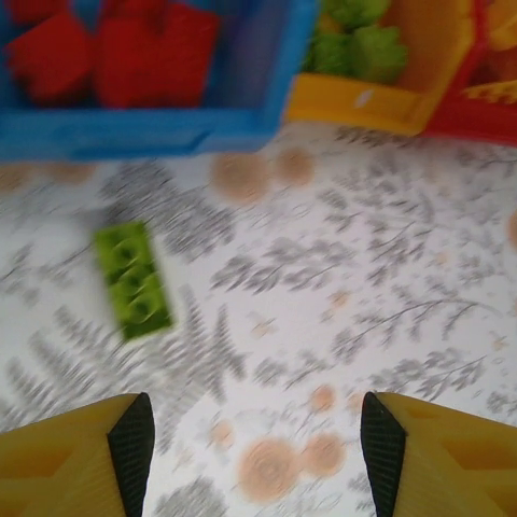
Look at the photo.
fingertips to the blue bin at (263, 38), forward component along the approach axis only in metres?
0.165

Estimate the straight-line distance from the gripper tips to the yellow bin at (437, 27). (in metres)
0.284

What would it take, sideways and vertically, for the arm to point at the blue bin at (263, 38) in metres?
right: 0.005, up: 0.080

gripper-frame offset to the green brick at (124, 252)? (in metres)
left: 0.072, down: 0.027, forward: 0.144

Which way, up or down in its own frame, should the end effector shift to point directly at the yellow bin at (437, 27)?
up

